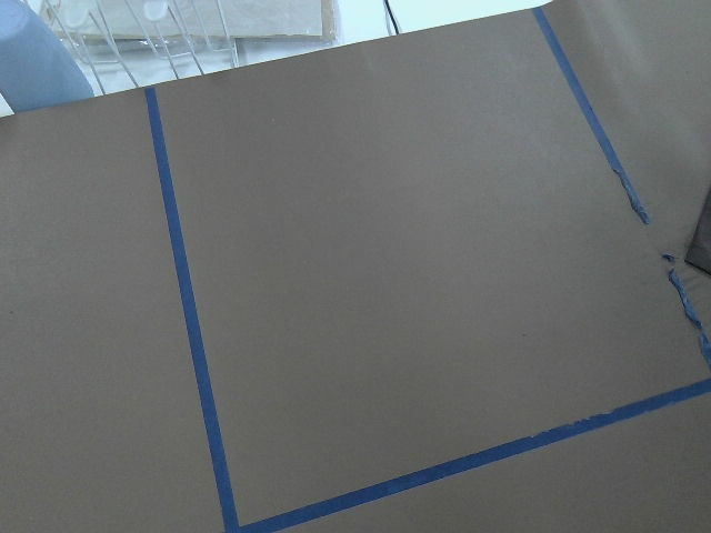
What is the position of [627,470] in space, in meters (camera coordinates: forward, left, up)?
(0.396, -0.208, -0.154)

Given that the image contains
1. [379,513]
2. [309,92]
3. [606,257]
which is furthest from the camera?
[309,92]

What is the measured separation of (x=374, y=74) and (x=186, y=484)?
398 millimetres

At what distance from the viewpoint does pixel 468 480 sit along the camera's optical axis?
39.0cm

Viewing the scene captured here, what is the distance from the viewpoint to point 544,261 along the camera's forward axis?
1.474 feet

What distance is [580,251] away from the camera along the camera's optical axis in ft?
1.487

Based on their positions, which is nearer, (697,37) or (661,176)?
(661,176)

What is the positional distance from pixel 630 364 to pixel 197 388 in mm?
350

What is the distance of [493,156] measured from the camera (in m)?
0.481

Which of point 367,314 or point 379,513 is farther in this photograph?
point 367,314

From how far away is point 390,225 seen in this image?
455 mm

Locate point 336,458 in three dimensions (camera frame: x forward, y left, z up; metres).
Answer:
(0.392, 0.015, -0.143)

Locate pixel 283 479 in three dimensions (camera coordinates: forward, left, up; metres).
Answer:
(0.387, 0.054, -0.157)

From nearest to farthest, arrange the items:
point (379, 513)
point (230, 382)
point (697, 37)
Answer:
point (379, 513), point (230, 382), point (697, 37)

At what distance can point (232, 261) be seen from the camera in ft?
1.444

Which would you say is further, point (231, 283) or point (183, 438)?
point (231, 283)

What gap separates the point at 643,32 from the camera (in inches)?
21.07

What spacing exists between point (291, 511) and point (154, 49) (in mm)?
522

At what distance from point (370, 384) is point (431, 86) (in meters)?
0.293

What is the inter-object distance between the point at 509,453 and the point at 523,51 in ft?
1.267

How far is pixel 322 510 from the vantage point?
38.0cm

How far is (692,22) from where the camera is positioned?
0.543m

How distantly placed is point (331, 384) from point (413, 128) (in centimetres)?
24.9
